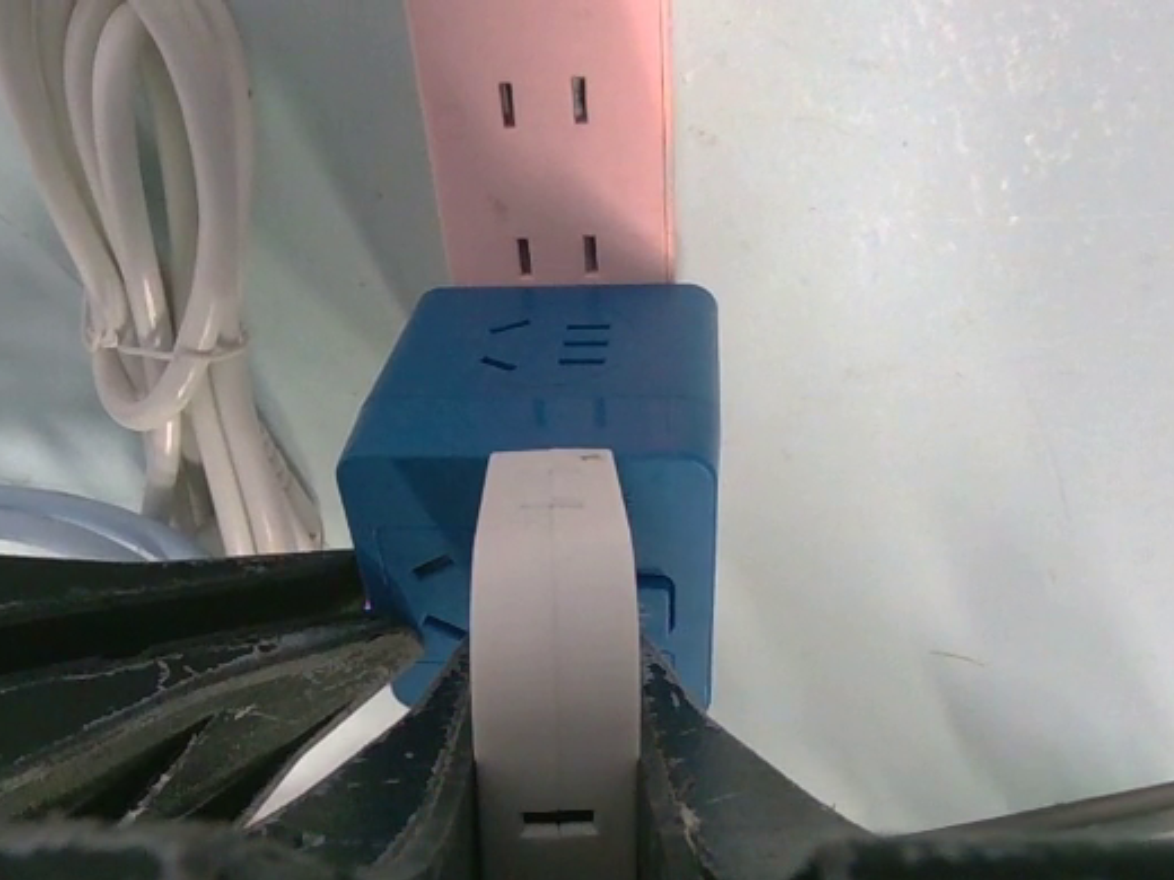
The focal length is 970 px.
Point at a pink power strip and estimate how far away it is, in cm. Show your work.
Location: (538, 68)
Endpoints: (430, 142), (669, 142)
Apparent span = 669 − 430 = 239 px
Real span ≈ 4.3 cm
Depth = focal length × real span / apparent span = 970 × 4.3 / 239 = 17.5 cm
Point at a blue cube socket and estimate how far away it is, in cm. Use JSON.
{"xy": [538, 366], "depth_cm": 16.4}
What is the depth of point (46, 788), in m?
0.126
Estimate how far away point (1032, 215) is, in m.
0.199
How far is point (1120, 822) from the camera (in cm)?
31.5
